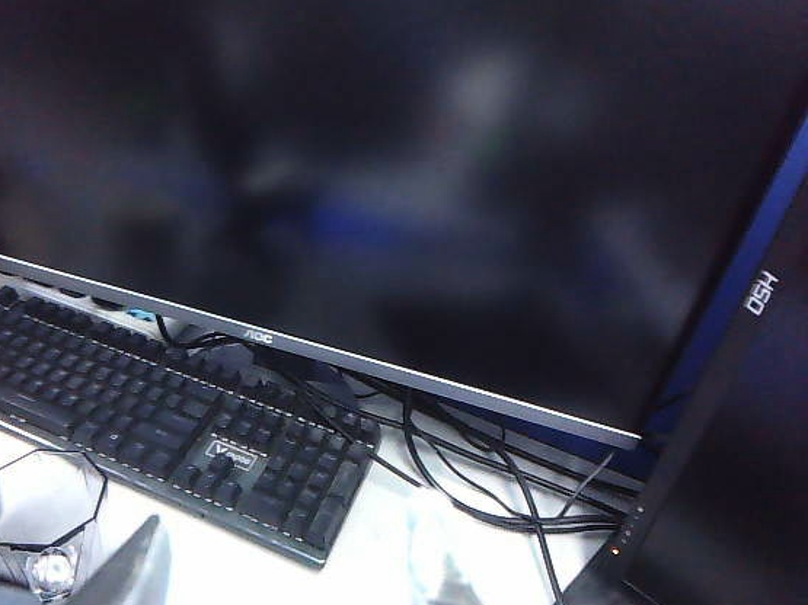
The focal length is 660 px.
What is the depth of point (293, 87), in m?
0.445
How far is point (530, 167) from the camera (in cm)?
43.1
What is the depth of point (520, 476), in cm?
62.1
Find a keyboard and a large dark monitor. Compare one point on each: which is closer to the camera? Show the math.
Keyboard: pixel (220, 441), depth: about 58.1 cm
Large dark monitor: pixel (453, 157), depth: about 44.0 cm
Depths: 44.0 < 58.1
Closer: large dark monitor
